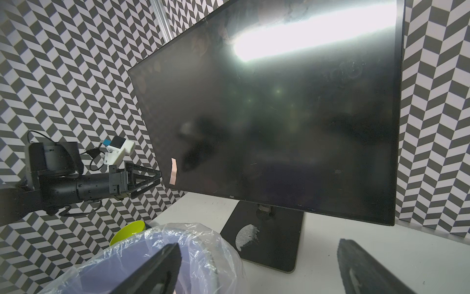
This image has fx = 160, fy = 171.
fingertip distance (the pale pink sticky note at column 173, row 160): 43.6 cm
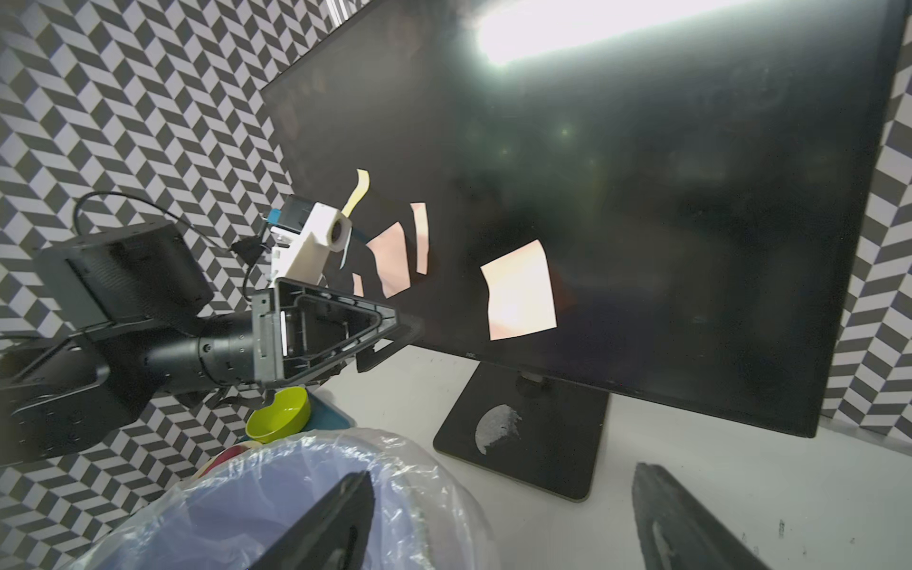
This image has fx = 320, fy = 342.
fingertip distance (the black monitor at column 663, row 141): 21.8 cm
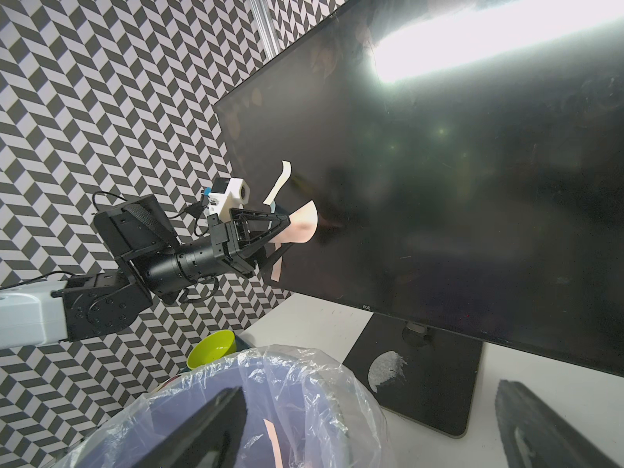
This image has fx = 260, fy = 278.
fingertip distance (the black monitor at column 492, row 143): 22.3 cm
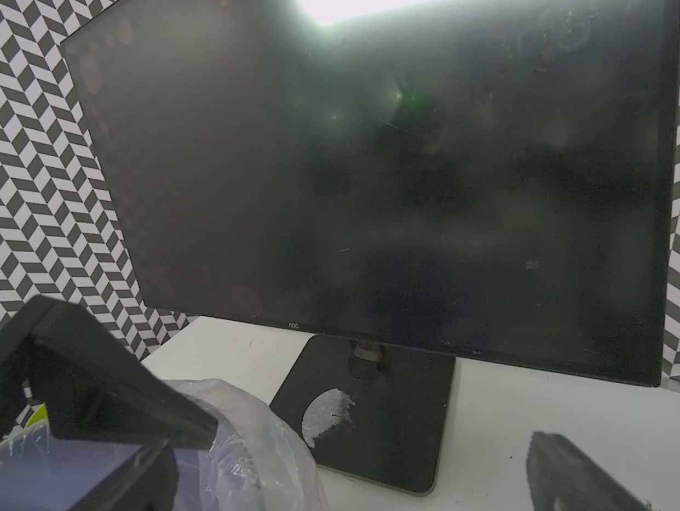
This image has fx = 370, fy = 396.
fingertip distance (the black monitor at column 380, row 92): 23.3 cm
